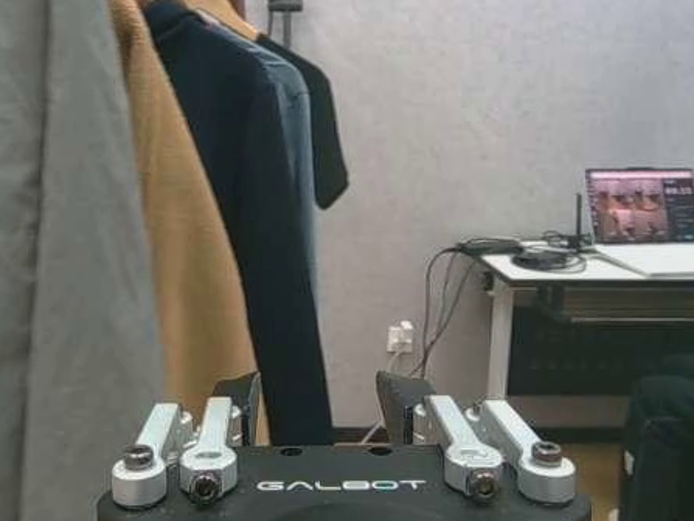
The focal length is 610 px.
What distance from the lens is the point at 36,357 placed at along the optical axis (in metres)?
0.320

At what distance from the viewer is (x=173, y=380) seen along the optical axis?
0.460 meters

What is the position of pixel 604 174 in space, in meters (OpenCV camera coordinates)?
(0.758, -0.256, 1.884)

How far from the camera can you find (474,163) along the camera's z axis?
2.071 m

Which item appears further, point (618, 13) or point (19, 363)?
point (618, 13)

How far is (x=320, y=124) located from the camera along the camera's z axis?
1073 millimetres

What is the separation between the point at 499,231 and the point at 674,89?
2.353 ft

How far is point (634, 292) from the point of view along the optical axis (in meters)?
1.675

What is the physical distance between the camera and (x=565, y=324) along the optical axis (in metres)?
2.005

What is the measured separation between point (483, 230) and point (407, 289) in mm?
323

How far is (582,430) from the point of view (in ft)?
7.616

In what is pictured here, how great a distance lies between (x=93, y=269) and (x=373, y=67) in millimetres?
1779

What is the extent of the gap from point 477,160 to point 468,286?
426 mm

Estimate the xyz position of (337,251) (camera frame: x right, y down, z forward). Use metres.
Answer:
(-0.035, -0.030, 2.091)

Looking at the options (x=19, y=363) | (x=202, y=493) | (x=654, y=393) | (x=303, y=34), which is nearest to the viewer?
(x=202, y=493)

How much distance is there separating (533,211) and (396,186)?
0.471 metres

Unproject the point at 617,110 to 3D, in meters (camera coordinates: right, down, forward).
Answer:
(0.876, -0.490, 2.076)

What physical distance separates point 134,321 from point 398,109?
1.776 metres

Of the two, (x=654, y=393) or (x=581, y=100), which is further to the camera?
(x=581, y=100)

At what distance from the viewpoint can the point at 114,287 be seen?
328 millimetres

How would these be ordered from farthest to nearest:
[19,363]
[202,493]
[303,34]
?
[303,34], [19,363], [202,493]

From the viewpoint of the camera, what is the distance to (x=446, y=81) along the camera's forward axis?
2004 mm
